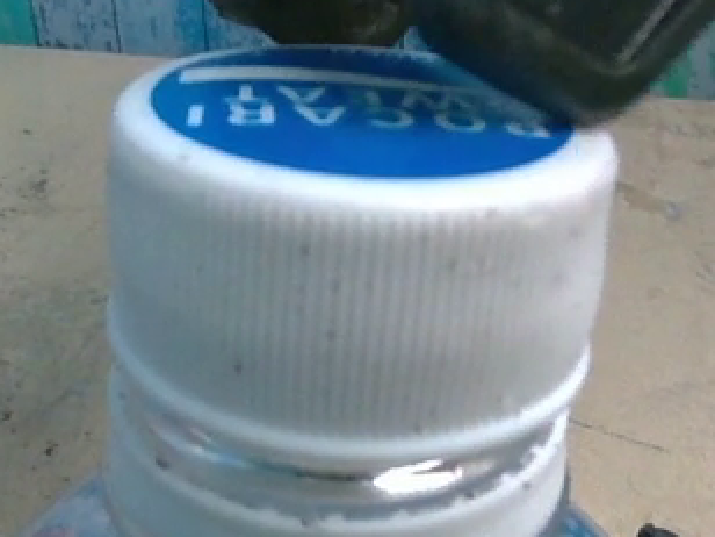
**Question:** Who's farther from the camera here, pixel (544, 317) or pixel (614, 280)?
**Answer:** pixel (614, 280)

**Question:** Find out if pixel (607, 440) is farther than 40 cm from the camera
True or false?
**Answer:** false

**Question:** Pick the farther one: pixel (697, 426) or pixel (33, 224).
**Answer:** pixel (33, 224)

**Question:** So how far away from us is pixel (140, 528) in this picture (cm)?
**Answer:** 7.0

**Question:** Please determine how far apart pixel (614, 280) and pixel (140, 528) are. Give it in cm.
**Answer:** 32.8

